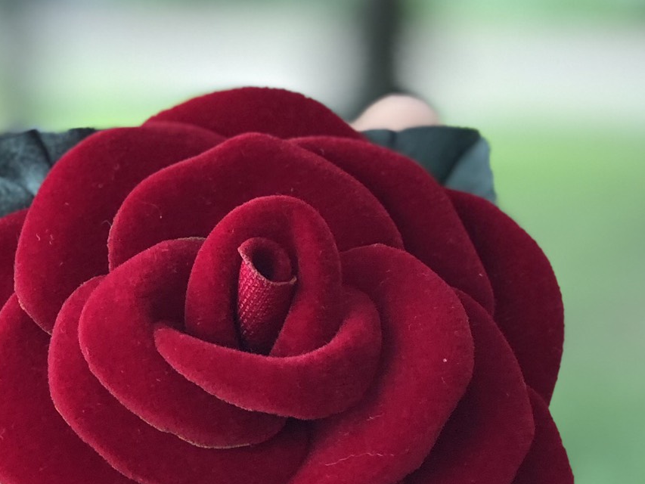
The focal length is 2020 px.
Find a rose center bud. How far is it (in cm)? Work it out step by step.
Pixel: (263, 292)
Opposite edges: (255, 350), (269, 237)
Apparent size = √((269 - 255)² + (350 - 237)²) = 114 px
Real size ≈ 1.5 cm
Depth = focal length × real size / apparent size = 2020 × 1.5 / 114 = 26.6 cm
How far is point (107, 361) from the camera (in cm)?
26.4
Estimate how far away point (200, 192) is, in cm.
28.4
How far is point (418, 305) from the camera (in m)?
0.278
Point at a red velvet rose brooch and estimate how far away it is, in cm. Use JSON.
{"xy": [238, 392], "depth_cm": 25.9}
